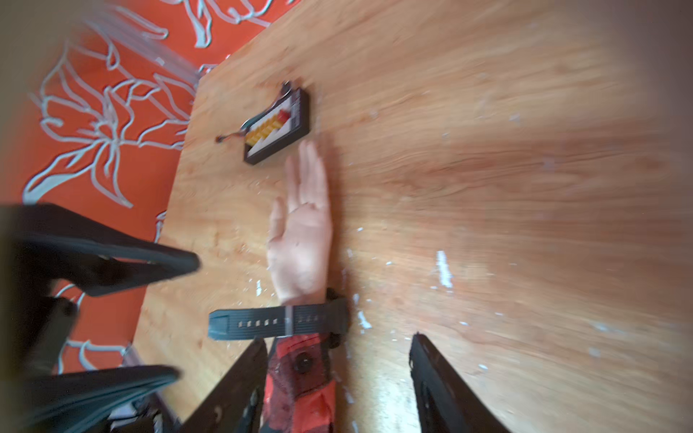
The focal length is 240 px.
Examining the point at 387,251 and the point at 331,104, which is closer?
the point at 387,251

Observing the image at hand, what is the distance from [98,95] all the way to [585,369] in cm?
95.4

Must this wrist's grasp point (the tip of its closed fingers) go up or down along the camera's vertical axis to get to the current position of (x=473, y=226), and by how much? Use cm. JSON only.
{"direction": "up", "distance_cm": 3.9}

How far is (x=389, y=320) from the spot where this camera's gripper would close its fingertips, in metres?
0.140

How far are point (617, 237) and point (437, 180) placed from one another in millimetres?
116

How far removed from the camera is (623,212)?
0.480 feet

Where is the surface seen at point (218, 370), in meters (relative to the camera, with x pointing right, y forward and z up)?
(-0.182, 0.366, -0.225)

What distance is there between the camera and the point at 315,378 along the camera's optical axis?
0.197 m

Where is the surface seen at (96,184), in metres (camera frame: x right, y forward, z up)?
(-0.603, 0.601, 0.060)

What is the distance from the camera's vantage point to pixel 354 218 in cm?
27.0

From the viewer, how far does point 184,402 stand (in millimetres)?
406

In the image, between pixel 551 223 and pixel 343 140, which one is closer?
pixel 551 223

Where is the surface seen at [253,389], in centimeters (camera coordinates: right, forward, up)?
(-2.8, 8.0, -5.5)

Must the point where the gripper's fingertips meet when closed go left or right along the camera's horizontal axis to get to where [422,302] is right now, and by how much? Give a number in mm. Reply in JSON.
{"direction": "right", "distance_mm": 70}

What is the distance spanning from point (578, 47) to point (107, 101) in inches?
35.48

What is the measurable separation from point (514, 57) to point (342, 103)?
0.187m

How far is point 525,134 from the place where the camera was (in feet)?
0.612

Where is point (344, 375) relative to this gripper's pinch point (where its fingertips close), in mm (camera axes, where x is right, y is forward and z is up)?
(4, 142, -99)

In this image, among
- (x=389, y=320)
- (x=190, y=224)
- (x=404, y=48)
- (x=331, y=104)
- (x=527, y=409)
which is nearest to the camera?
(x=527, y=409)

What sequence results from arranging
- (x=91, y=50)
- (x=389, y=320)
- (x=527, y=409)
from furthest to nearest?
(x=91, y=50)
(x=389, y=320)
(x=527, y=409)

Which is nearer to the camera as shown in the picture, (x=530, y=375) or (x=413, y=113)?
(x=530, y=375)

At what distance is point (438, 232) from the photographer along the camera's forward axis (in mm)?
211

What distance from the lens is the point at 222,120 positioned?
56.4 cm

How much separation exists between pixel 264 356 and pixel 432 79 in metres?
0.265

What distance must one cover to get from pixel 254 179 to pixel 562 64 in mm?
398

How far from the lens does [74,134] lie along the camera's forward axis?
0.578 meters

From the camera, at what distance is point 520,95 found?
0.636 feet
